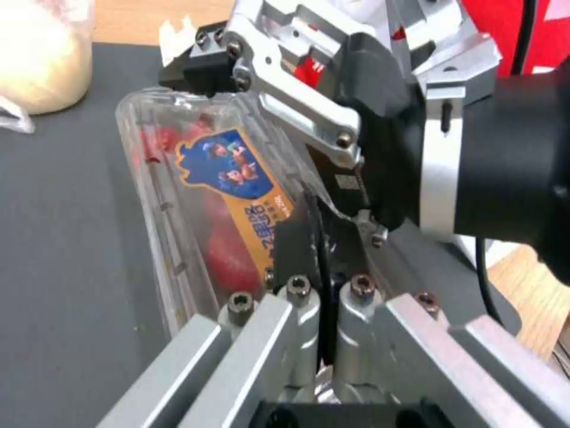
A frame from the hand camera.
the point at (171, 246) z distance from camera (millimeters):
185
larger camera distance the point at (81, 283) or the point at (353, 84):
point at (81, 283)
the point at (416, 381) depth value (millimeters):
73
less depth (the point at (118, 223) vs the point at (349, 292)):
point at (349, 292)
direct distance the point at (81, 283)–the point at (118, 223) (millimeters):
38
